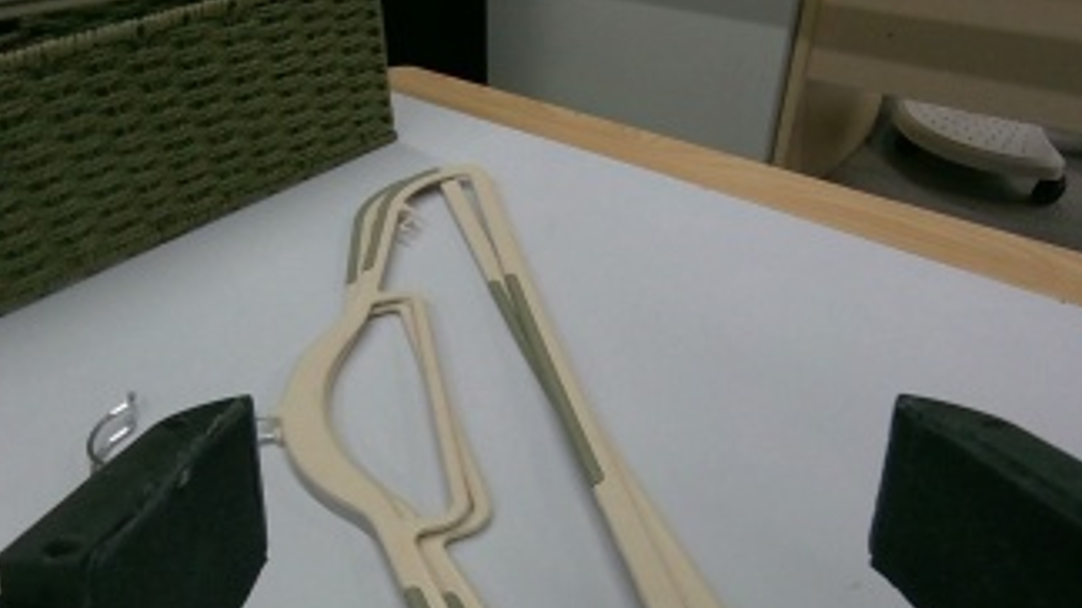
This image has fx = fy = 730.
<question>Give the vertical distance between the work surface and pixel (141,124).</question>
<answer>approx. 2.7 inches</answer>
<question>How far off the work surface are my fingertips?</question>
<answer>approx. 5.5 inches</answer>
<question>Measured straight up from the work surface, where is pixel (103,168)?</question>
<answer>approx. 2.2 inches</answer>
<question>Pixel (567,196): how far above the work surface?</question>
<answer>approx. 0.0 inches</answer>
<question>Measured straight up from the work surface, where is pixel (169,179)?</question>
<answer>approx. 1.4 inches</answer>
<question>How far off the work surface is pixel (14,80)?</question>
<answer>approx. 4.3 inches</answer>
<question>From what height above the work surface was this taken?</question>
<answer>approx. 8.6 inches</answer>
